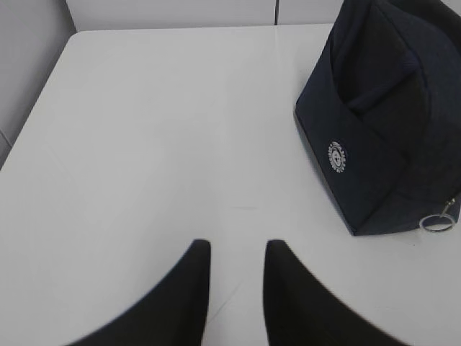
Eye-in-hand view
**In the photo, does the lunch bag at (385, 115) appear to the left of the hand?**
No.

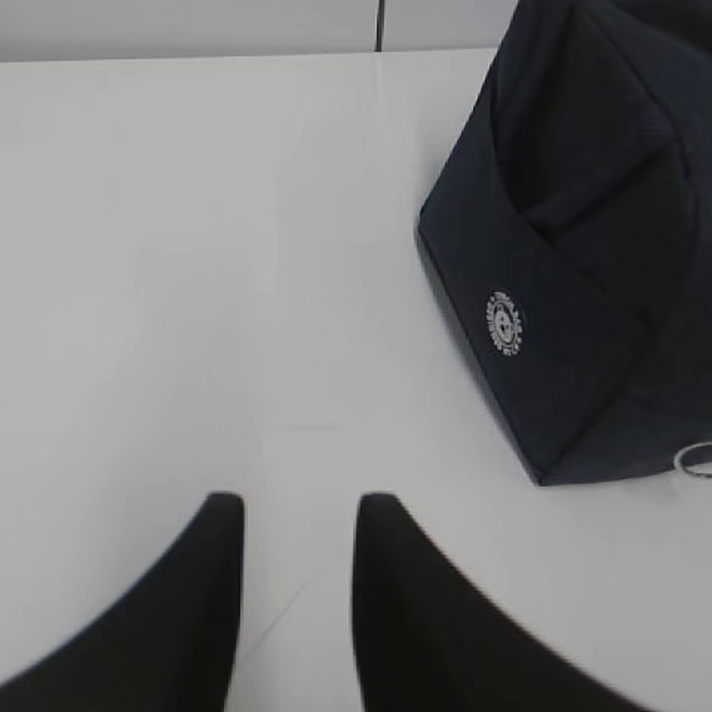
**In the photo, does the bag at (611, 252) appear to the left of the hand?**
No.

